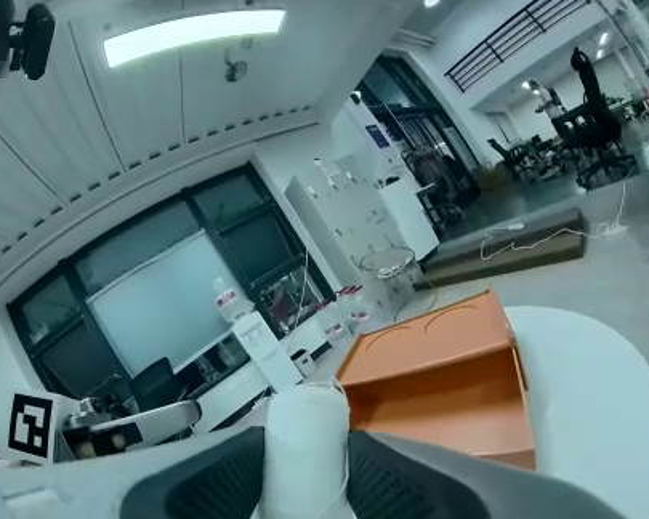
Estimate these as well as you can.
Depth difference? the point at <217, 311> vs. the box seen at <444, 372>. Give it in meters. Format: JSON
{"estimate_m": 2.40}
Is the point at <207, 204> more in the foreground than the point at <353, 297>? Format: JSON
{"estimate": false}
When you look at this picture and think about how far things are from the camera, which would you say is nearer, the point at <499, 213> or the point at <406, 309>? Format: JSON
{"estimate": "point at <406, 309>"}
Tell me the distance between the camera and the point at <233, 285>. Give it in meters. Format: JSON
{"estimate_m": 2.82}
